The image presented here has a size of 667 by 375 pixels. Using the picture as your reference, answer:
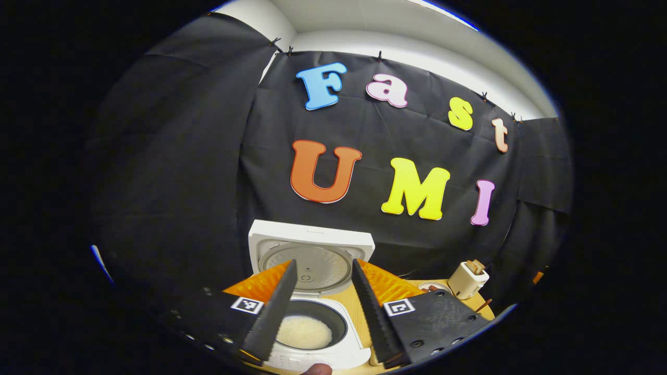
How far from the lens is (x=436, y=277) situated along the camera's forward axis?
0.696 meters

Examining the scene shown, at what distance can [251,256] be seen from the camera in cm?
26.1

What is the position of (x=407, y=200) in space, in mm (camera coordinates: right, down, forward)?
(350, 57, 719)

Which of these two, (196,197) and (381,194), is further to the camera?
(381,194)

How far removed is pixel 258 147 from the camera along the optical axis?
2.316 ft

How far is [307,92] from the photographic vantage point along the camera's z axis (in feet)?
2.284

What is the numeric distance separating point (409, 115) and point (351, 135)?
0.316 metres

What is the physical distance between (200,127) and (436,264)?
132.5 centimetres

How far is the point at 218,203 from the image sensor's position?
603 millimetres

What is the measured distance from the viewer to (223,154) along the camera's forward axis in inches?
23.14

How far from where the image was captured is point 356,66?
65.0cm

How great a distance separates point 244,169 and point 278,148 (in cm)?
19.7

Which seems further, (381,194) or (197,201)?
(381,194)

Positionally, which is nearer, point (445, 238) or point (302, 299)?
point (302, 299)

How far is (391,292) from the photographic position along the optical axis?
8.5 cm

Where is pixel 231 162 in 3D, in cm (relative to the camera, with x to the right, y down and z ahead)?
(-44.8, -14.0, 63.7)

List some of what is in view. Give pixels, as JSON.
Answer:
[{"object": "rice cooker", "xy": [313, 334]}]

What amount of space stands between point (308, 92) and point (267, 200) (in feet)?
2.081
